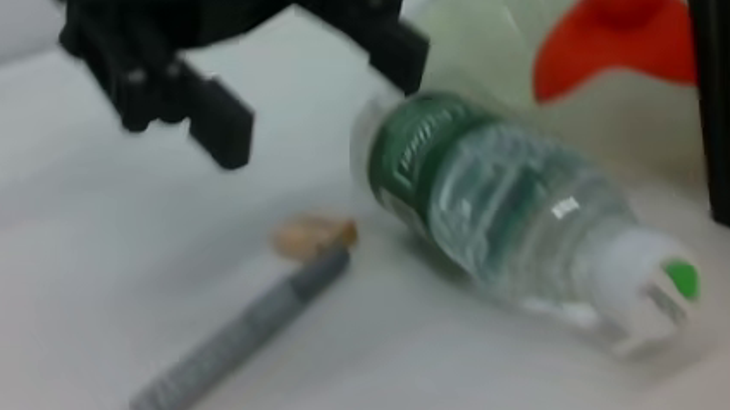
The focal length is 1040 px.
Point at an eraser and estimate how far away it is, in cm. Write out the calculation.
Pixel: (310, 236)
Endpoints: (274, 247), (353, 221)
Apparent size = √((353 - 274)² + (247 - 221)²) = 83 px
Actual size ≈ 3.8 cm
Distance = focal length · actual size / apparent size = 1040 · 3.8 / 83 = 47.6 cm
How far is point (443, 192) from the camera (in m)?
0.386
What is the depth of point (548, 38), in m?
0.515
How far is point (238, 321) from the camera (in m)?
0.393
